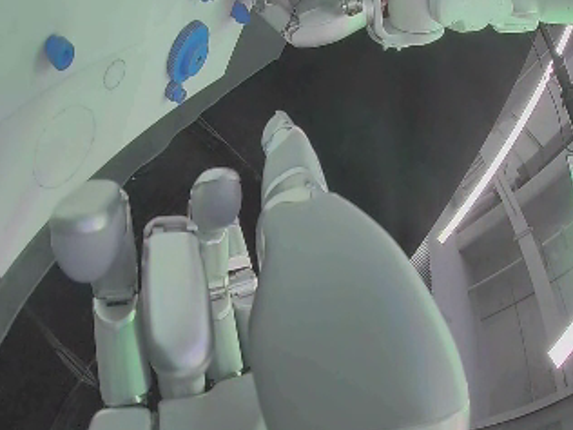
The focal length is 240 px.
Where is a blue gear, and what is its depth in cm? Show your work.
Location: (189, 51)
Edge pixels: (174, 83), (203, 24)
Apparent size = sqrt((203 - 174)**2 + (83 - 24)**2) = 66 px
Real size ~ 6.0 cm
Distance = focal length * real size / apparent size = 240 * 6.0 / 66 = 21.8 cm
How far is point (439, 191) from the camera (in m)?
1.154
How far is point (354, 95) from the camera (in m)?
0.987
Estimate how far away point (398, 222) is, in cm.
122.9
